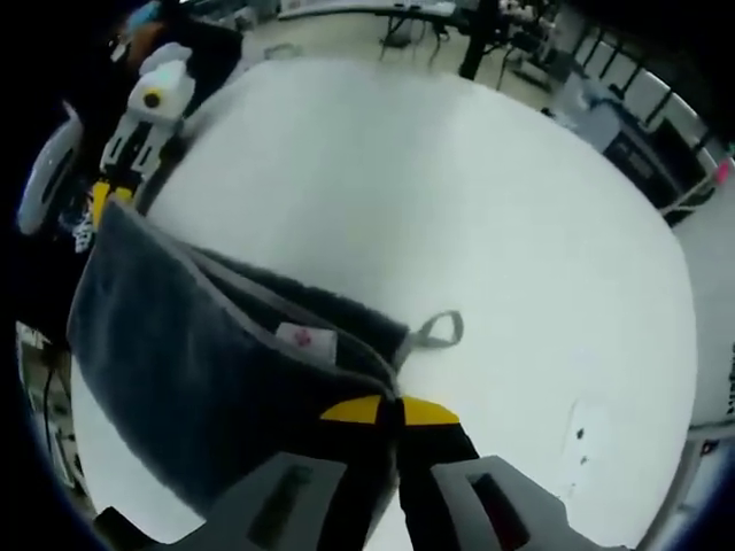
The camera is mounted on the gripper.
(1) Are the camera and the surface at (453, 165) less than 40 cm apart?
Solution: Yes.
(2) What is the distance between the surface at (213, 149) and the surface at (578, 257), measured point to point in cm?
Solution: ~40.8 cm
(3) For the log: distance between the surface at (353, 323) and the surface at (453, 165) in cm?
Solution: Just about 16.8 cm.
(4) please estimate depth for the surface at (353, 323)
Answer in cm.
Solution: Looks like 14.5 cm.
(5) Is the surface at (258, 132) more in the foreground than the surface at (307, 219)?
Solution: No.
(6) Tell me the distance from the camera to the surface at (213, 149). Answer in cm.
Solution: About 19.4 cm.
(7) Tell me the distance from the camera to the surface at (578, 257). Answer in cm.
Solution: It's 18.5 cm away.
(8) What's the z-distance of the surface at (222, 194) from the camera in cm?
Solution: It's 17.4 cm away.
